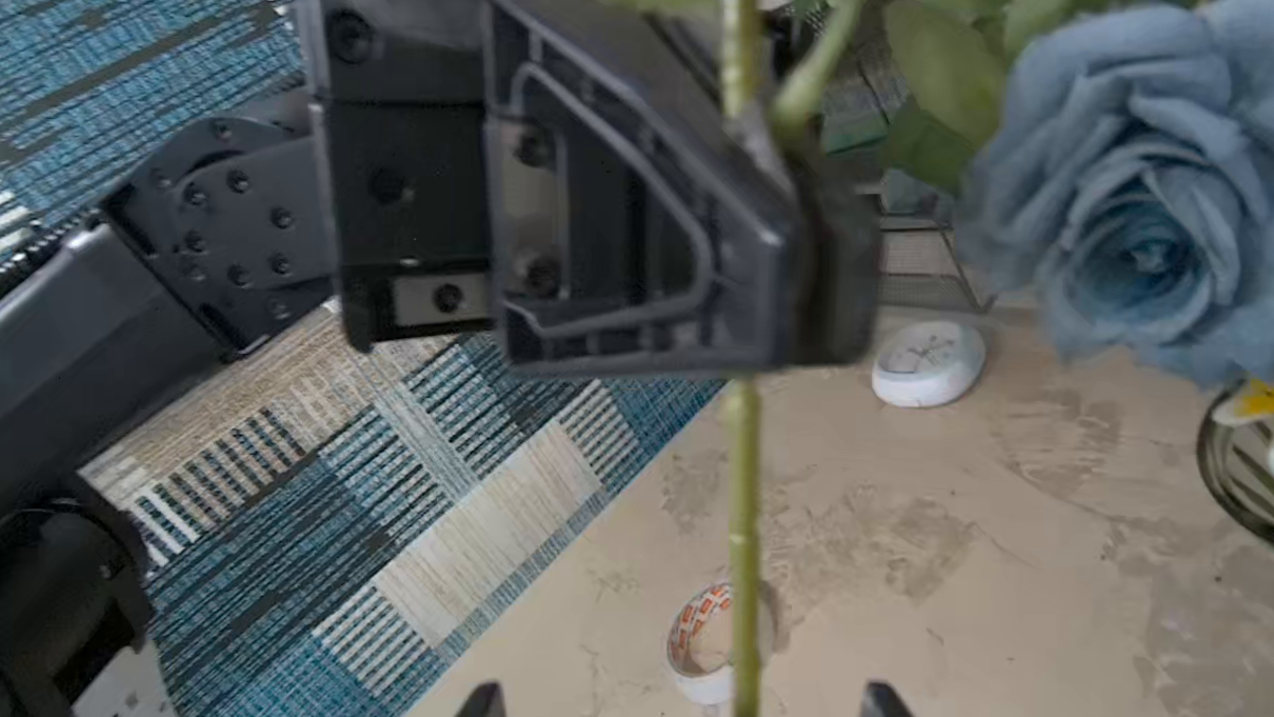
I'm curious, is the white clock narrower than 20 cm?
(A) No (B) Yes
B

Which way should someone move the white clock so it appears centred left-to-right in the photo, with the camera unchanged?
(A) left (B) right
A

